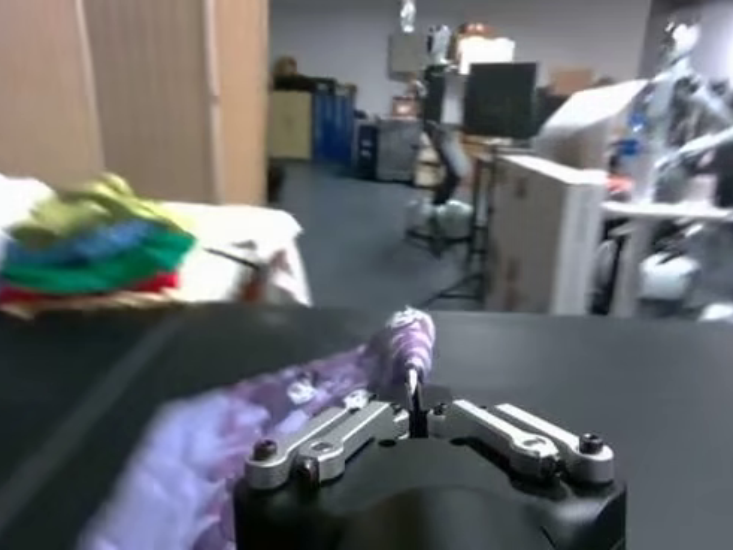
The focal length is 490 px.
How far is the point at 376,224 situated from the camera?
159.22 inches

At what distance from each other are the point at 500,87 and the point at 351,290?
1290 mm

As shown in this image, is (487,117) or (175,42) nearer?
(175,42)

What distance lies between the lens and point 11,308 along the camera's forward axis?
1.678 feet

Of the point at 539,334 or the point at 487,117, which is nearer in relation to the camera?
the point at 539,334

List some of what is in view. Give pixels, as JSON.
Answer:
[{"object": "cloth", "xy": [335, 381]}]

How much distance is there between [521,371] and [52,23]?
2181mm

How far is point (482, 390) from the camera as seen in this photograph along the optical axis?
48.4cm

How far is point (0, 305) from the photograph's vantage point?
1.691 feet

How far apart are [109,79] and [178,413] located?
6.716 feet

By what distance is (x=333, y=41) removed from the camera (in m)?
6.14

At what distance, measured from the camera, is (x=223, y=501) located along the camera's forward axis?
0.31 m

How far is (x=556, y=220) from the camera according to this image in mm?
1371

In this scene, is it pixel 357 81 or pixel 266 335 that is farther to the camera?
pixel 357 81

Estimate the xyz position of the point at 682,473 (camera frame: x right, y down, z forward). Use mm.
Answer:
(273, 171, 404)

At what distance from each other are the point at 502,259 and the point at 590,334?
1.03 m

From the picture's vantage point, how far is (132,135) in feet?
6.85

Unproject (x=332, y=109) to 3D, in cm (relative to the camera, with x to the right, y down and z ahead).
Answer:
(-42.4, -207.6, 621.2)
